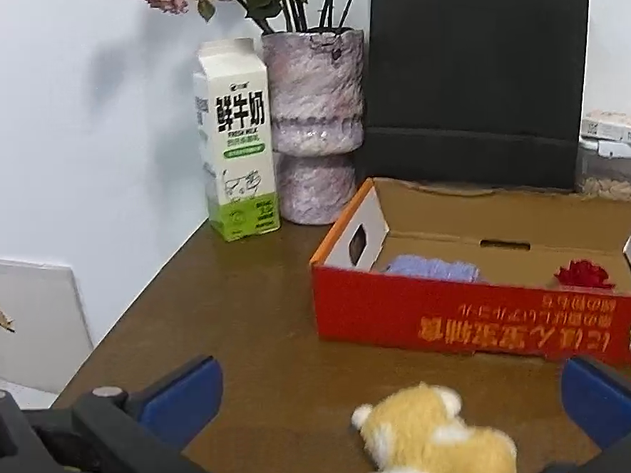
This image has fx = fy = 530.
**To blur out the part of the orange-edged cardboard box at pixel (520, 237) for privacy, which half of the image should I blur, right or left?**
right

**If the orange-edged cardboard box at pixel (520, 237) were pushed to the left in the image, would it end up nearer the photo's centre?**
yes

